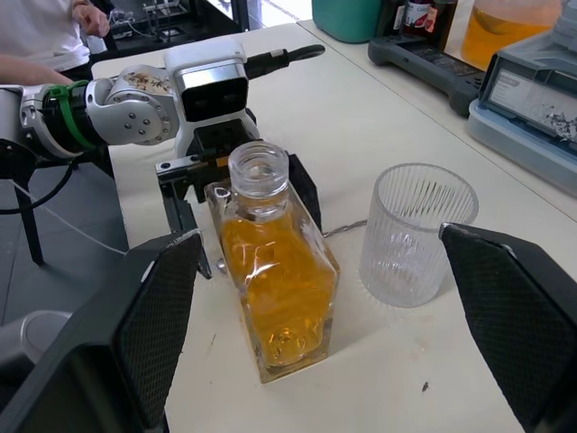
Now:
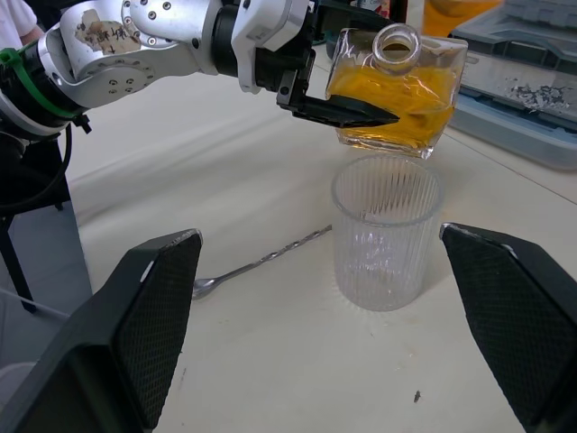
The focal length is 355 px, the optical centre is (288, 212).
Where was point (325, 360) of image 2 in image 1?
[344, 344]
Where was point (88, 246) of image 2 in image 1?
[127, 212]
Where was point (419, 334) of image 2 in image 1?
[432, 332]
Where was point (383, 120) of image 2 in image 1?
moved
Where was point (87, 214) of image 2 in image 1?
[128, 181]
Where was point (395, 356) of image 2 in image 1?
[408, 349]
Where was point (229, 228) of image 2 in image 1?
hidden
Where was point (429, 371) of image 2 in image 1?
[438, 366]
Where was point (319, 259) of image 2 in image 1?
[345, 252]
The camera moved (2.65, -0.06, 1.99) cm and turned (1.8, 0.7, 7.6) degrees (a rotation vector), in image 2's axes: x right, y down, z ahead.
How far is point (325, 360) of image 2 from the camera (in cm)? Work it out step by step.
Match in image 1: (344, 344)
Lens distortion: small
With the camera's turn undone = (344, 344) rotated by (-1.8, -0.7, -7.6) degrees = (358, 348)
Shift in x = 358 − 325 = 33 px
Pixels from centre = 358 − 288 = 70 px
Depth = (focal length × move right − pixels from centre × move ahead) / shift = (355 × 2.65 − 70 × 1.99) / 33 = (940.75 − 139.3) / 33 = 801.45 / 33 = 24.3 cm
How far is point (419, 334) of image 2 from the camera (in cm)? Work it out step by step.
Match in image 1: (432, 332)
Lens distortion: small
With the camera's turn undone = (432, 332) rotated by (-1.8, -0.7, -7.6) degrees = (444, 324)
Shift in x = 444 − 419 = 25 px
Pixels from centre = 444 − 288 = 156 px
Depth = (focal length × move right − pixels from centre × move ahead) / shift = (355 × 2.65 − 156 × 1.99) / 25 = (940.75 − 310.44) / 25 = 630.31 / 25 = 25.2 cm
